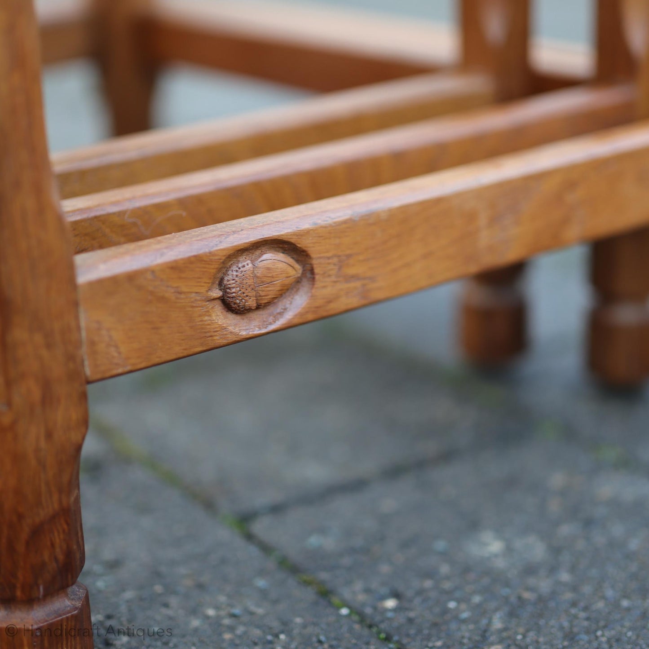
**Question:** What's the depth of the paving slab at (298, 417) in this frame? Roughly is fine.
**Answer:** around 72 cm

**Question:** What's the depth of the carved acorn in this frame? Roughly is fine.
**Answer:** around 48 cm

**Question:** What's the depth of the carved recess in wood at (262, 286) in this frame? Roughly is fine.
**Answer:** around 48 cm

**Question:** How wide is the carved recess in wood at (262, 286), for grasping purposes? Roughly is fine.
**Answer:** around 3 cm

**Question:** Find the distance between the carved recess in wood at (262, 286) and the paving slab at (298, 417). Roughly is fine.
**Answer:** around 25 cm

**Question:** How long does the carved acorn measure from end to end? Roughly is fine.
**Answer:** around 3 cm

